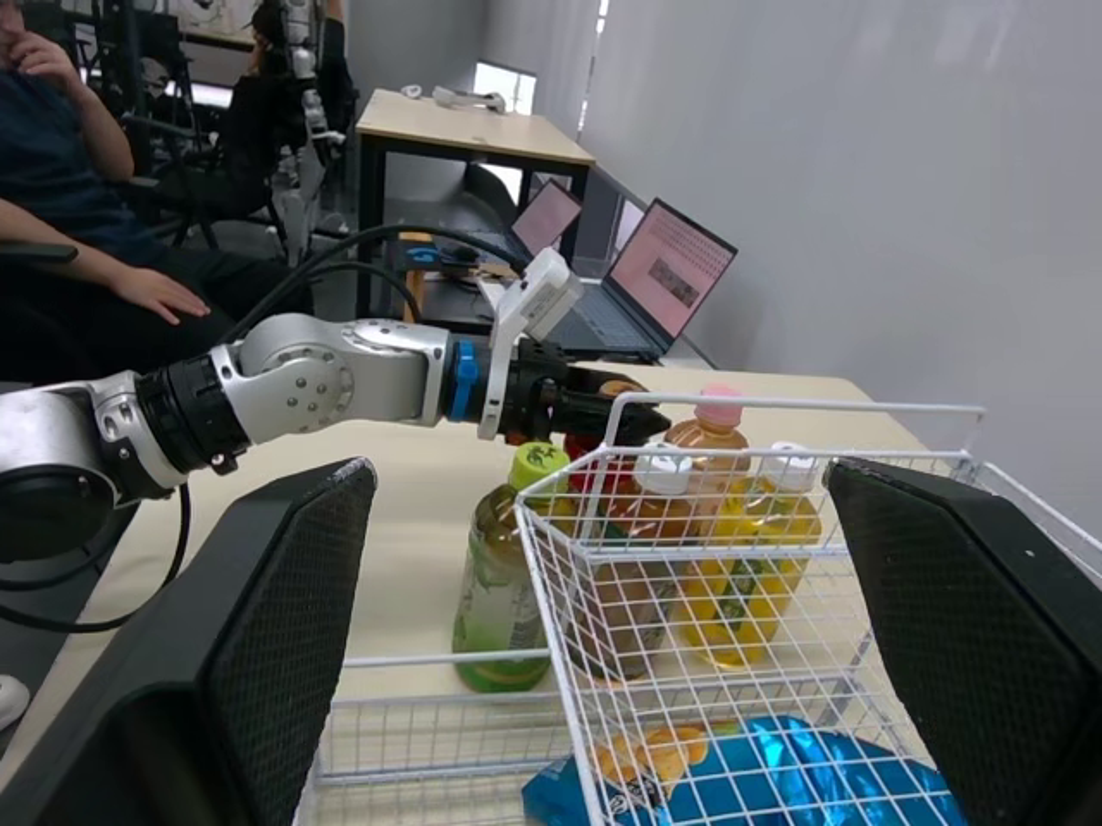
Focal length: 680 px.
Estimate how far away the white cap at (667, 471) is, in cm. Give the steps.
True span: about 2.9 cm
Endpoints: (634, 471), (691, 471)
Span in the image = 691 - 634 = 57 px
Distance from the camera = focal length * true span / span in the image = 680 * 2.9 / 57 = 34.6 cm
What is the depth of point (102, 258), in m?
1.008
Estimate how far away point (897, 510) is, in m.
0.084
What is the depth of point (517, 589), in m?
0.381
